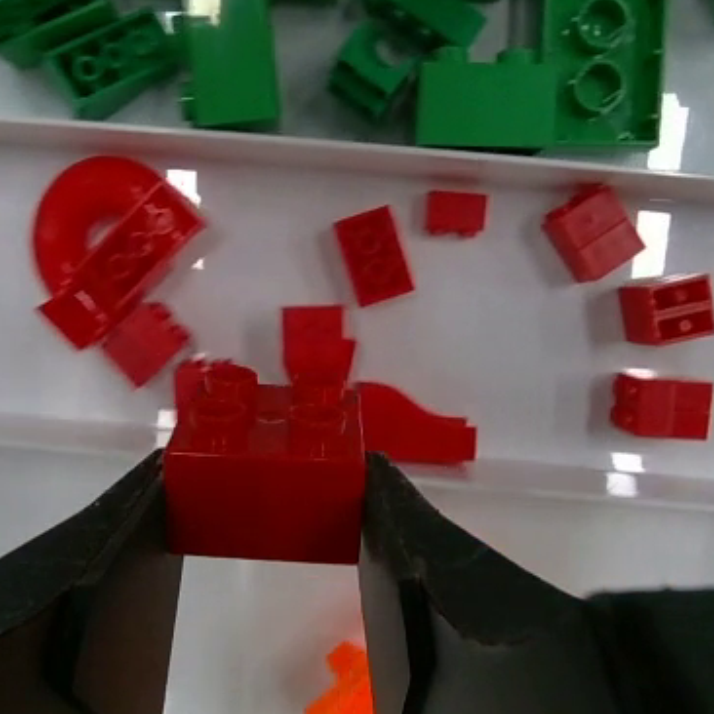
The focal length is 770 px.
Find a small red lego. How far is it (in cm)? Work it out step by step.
Location: (592, 231)
Endpoints: (571, 199), (614, 268)
Span in pixels = sqrt((614 - 571)^2 + (268 - 199)^2) = 81 px
Real span: about 2.1 cm
Depth = focal length * real span / span in pixels = 770 * 2.1 / 81 = 20.0 cm
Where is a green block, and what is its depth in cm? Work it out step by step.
Location: (223, 22)
Endpoints: (186, 59), (274, 53)
Span in pixels = sqrt((274 - 186)^2 + (59 - 53)^2) = 88 px
Real span: about 2.1 cm
Depth = focal length * real span / span in pixels = 770 * 2.1 / 88 = 18.4 cm
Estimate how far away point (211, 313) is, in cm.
21.7
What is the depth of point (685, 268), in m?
0.211
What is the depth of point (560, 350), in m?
0.215
